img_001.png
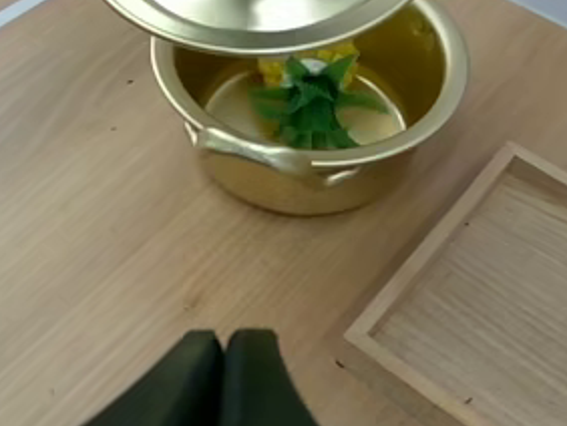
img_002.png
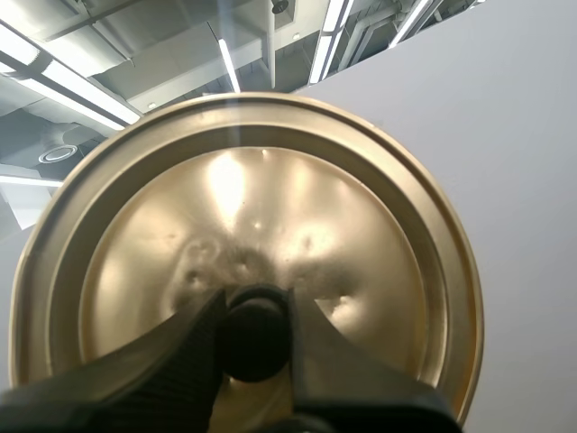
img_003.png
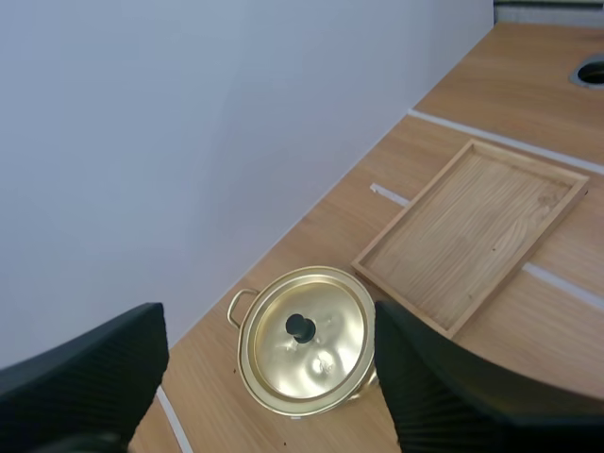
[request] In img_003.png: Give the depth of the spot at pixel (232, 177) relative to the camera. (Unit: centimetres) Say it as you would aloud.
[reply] Fifty centimetres
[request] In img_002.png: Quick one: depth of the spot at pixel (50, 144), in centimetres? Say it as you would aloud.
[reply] Two hundred fifty-three centimetres
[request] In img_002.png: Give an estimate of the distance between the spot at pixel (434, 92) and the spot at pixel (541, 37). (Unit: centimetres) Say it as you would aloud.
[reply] Sixteen centimetres
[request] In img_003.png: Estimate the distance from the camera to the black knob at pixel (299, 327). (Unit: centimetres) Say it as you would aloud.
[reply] Thirty-nine centimetres
